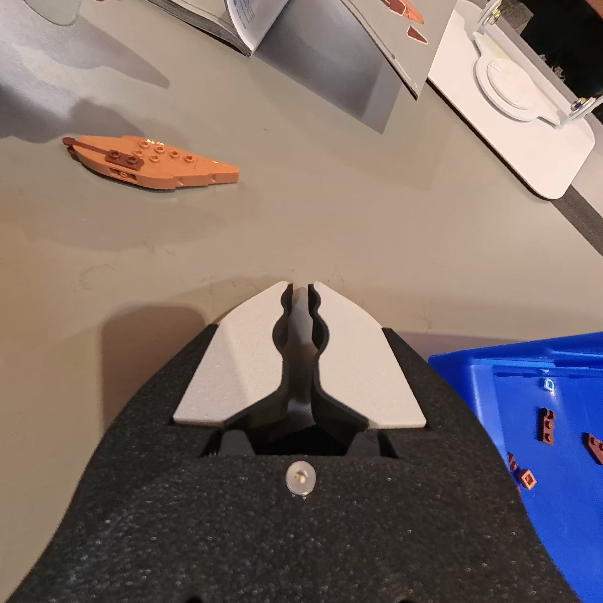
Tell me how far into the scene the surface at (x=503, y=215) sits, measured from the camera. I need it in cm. 22.4 cm
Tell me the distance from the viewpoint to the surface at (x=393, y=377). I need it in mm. 76 mm
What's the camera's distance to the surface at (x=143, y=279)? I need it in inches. 5.3 in
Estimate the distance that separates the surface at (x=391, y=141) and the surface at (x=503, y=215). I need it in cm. 12.0 cm
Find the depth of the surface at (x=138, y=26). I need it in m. 0.172 m
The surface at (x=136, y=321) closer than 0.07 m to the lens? No
